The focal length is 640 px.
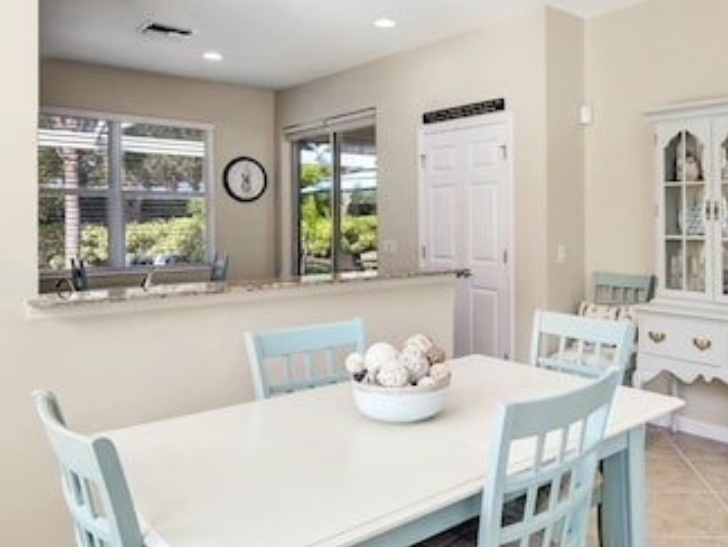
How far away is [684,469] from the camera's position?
3124 millimetres

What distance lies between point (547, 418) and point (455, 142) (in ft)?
11.4

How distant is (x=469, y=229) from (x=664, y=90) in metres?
1.60

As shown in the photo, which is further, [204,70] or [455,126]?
[204,70]

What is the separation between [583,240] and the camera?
4.12 metres

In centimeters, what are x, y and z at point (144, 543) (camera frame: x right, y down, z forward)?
(-37, 47, 124)

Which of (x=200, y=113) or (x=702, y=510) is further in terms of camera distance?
(x=200, y=113)

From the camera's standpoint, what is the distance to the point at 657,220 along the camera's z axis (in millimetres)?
3394

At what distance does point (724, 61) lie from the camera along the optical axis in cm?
327

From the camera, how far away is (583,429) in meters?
1.43

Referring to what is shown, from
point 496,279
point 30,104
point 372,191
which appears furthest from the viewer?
point 372,191

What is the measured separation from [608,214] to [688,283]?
82cm

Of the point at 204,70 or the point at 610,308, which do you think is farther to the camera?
the point at 204,70

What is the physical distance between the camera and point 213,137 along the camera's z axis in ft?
21.3

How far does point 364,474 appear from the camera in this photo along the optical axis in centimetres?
145

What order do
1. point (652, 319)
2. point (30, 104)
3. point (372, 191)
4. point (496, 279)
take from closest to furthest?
point (30, 104) < point (652, 319) < point (496, 279) < point (372, 191)

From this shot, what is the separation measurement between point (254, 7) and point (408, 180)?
66.5 inches

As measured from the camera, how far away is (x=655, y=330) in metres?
3.30

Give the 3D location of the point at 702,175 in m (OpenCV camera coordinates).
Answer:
(1.84, -0.53, 3.18)

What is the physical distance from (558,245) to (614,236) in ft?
1.22

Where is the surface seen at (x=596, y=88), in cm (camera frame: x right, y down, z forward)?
(156, -123, 398)

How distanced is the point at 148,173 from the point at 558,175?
13.1 feet

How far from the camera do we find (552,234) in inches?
154
